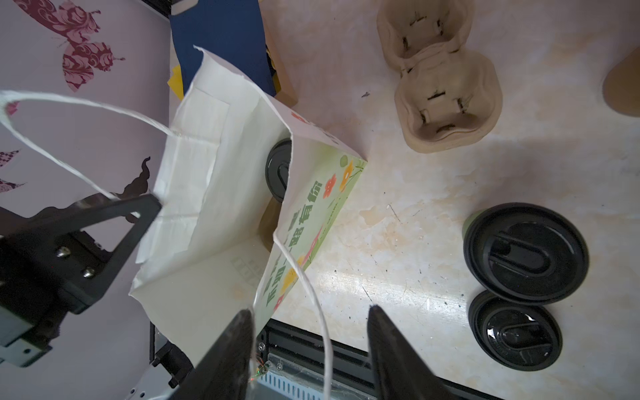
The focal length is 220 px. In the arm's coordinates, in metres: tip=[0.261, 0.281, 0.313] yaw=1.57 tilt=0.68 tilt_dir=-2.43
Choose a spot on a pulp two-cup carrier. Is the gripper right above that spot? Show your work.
Pulp two-cup carrier: at (447, 87)
Spot straight below the gripper: (395, 227)
Error right in the image ~ 0.073 m
Error up in the image ~ 0.184 m
Image right, in the arm's axes = (cos(yaw), sin(yaw)) = (cos(1.57), sin(1.57)) = (0.001, 1.000)
Image up, in the arm's axes = (-sin(yaw), cos(yaw)) = (-1.000, 0.001)
Move = error right * image right + error up * image up = 0.073 * (0.001, 1.000) + 0.184 * (-1.000, 0.001) = (-0.184, 0.073) m
New position = tip + move = (0.261, 0.281) + (-0.184, 0.073) = (0.077, 0.354) m
Length of the move = sqrt((-0.184)**2 + 0.073**2) = 0.198 m
Lined up (within 0.02 m)? 0.198 >= 0.02, so no
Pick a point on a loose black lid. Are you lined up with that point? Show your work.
Loose black lid: at (515, 334)
Spot straight below the gripper: (395, 227)
Error right in the image ~ 0.141 m
Error up in the image ~ -0.114 m
Image right, in the arm's axes = (cos(yaw), sin(yaw)) = (cos(1.57), sin(1.57)) = (0.001, 1.000)
Image up, in the arm's axes = (-sin(yaw), cos(yaw)) = (-1.000, 0.001)
Move = error right * image right + error up * image up = 0.141 * (0.001, 1.000) + (-0.114) * (-1.000, 0.001) = (0.114, 0.141) m
New position = tip + move = (0.261, 0.281) + (0.114, 0.141) = (0.375, 0.422) m
Length of the move = sqrt(0.114**2 + 0.141**2) = 0.181 m
Lined up (within 0.02 m)? 0.181 >= 0.02, so no
